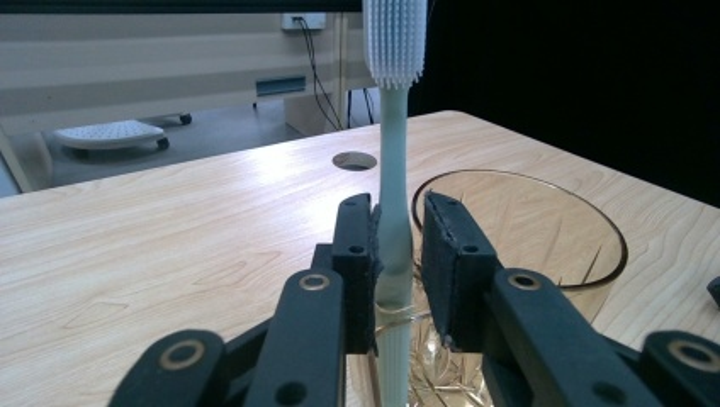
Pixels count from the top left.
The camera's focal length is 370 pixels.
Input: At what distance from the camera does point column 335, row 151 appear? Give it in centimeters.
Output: 43 centimeters
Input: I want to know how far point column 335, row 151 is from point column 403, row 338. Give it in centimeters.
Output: 35 centimeters
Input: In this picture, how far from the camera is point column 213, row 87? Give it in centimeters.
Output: 132 centimeters
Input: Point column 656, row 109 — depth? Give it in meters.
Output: 0.90 meters
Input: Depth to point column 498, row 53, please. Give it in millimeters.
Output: 1251 millimeters
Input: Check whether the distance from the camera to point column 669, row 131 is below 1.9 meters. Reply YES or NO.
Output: YES
